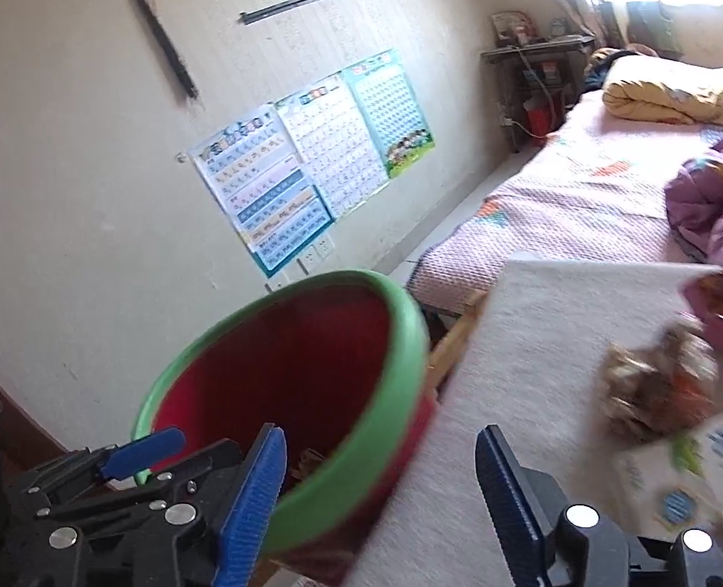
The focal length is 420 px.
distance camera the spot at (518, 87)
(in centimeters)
Approximately 250.5 centimeters
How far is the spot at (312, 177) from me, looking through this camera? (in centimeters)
Approximately 168.8 centimeters
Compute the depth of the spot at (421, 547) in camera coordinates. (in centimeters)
Approximately 20.1 centimeters
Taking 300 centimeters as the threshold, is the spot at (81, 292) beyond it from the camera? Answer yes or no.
No
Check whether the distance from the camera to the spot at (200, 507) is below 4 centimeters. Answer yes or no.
No
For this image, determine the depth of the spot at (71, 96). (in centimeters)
Approximately 100.2 centimeters
